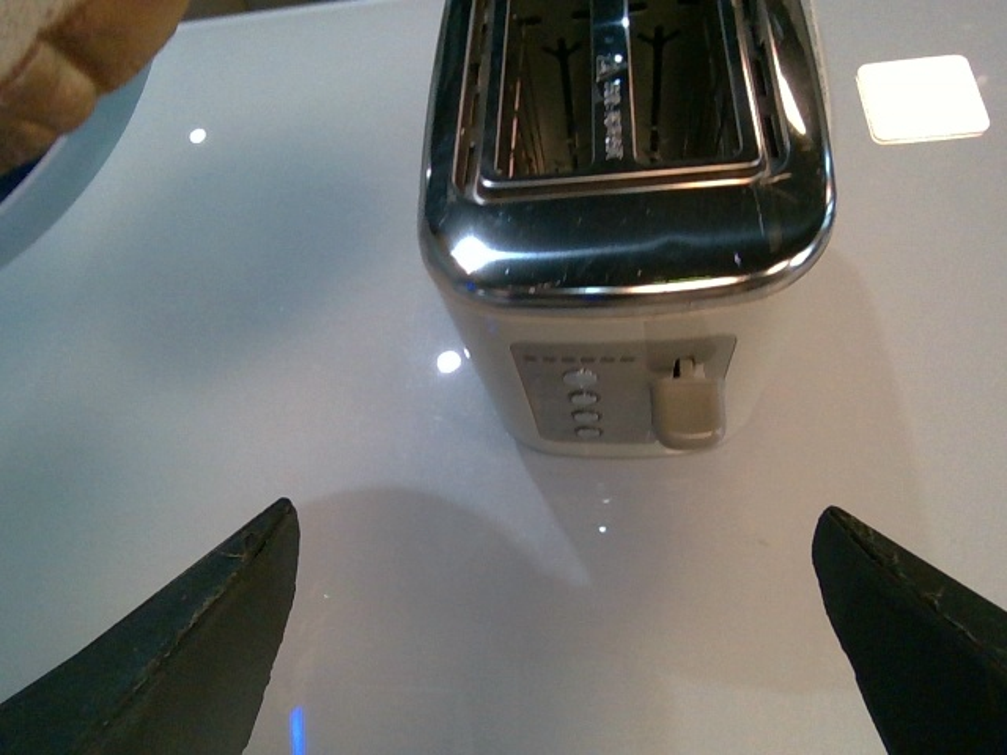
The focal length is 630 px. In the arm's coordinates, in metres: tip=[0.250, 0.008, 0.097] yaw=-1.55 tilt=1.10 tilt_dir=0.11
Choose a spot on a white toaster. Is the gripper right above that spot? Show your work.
White toaster: pixel (622, 268)
Going straight down, the gripper lands at: (597, 702)
Offset right in the picture ≈ 0.021 m
Offset up in the picture ≈ 0.108 m
Picture right, in the arm's axes = (cos(yaw), sin(yaw)) = (cos(-1.55), sin(-1.55)) = (0.021, -1.000)
Picture up, in the arm's axes = (-sin(yaw), cos(yaw)) = (1.000, 0.021)
Move = offset right × picture right + offset up × picture up = 0.021 × (0.021, -1.000) + 0.108 × (1.000, 0.021) = (0.108, -0.019) m
New position = tip + move = (0.250, 0.008) + (0.108, -0.019) = (0.358, -0.011) m
Length of the move = √(0.108² + (-0.019)²) = 0.110 m
Lined up (within 0.02 m)? 0.110 ≥ 0.02, so no
